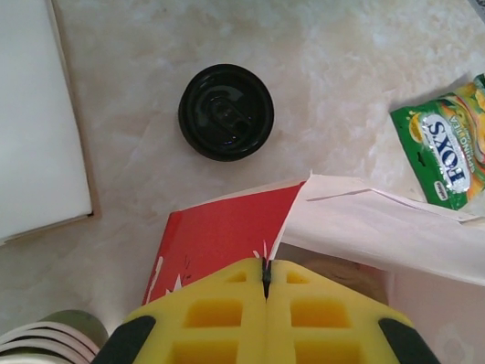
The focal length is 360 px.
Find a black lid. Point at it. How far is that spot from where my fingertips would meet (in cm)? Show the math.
Where the fingertips would meet: at (267, 278), depth: about 9.4 cm
Black lid: at (226, 112), depth: about 35.2 cm
Ahead = object depth - fingertip depth = 35.2 - 9.4 = 25.8 cm
Right of the fingertips: about -3.7 cm
Down from the fingertips: about -6.9 cm
Distance = sqrt(ahead^2 + right^2 + down^2) = sqrt(25.8^2 + (-3.7)^2 + (-6.9)^2) = 27.0 cm
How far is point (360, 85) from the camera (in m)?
0.44
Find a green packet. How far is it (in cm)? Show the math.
Location: (459, 146)
Opposite edges: (438, 98), (480, 191)
Size in the image = sqrt((480 - 438)^2 + (191 - 98)^2) = 102 px
True size: about 12.4 cm
Depth = focal length * true size / size in the image = 360 * 12.4 / 102 = 43.8 cm
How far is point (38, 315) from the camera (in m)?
0.29
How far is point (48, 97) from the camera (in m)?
0.28
